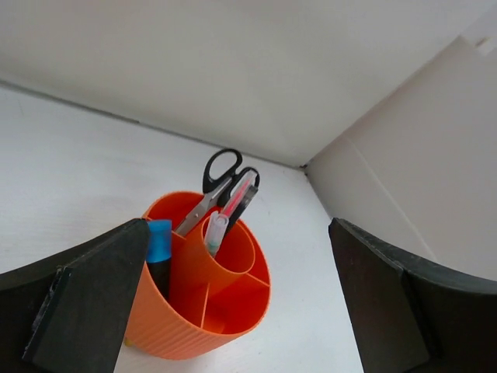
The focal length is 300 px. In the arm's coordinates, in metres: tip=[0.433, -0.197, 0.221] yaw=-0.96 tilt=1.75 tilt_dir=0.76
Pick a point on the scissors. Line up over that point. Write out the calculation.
Scissors: at (216, 189)
Where the gripper would land: (81, 363)
Error right in the picture: about 0.039 m
Error up in the picture: about 0.156 m
Picture right, in the arm's axes = (cos(yaw), sin(yaw)) = (cos(-0.96), sin(-0.96)) = (0.574, -0.819)
Picture up, in the arm's axes = (-sin(yaw), cos(yaw)) = (0.819, 0.574)
Move = error right * picture right + error up * picture up = 0.039 * (0.574, -0.819) + 0.156 * (0.819, 0.574) = (0.150, 0.058) m
Target = tip + move = (0.433, -0.197) + (0.150, 0.058) = (0.583, -0.139) m
Distance to move = sqrt(0.150^2 + 0.058^2) = 0.161 m
Lined up before the move (within 0.02 m)? 0.161 >= 0.02, so no
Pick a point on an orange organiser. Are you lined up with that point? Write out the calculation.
Orange organiser: at (218, 302)
Where the gripper would land: (81, 363)
Error right in the picture: about 0.104 m
Error up in the picture: about 0.080 m
Picture right, in the arm's axes = (cos(yaw), sin(yaw)) = (cos(-0.96), sin(-0.96)) = (0.574, -0.819)
Picture up, in the arm's axes = (-sin(yaw), cos(yaw)) = (0.819, 0.574)
Move = error right * picture right + error up * picture up = 0.104 * (0.574, -0.819) + 0.080 * (0.819, 0.574) = (0.125, -0.039) m
Target = tip + move = (0.433, -0.197) + (0.125, -0.039) = (0.558, -0.236) m
Distance to move = sqrt(0.125^2 + (-0.039)^2) = 0.131 m
Lined up (within 0.02 m)? 0.131 >= 0.02, so no
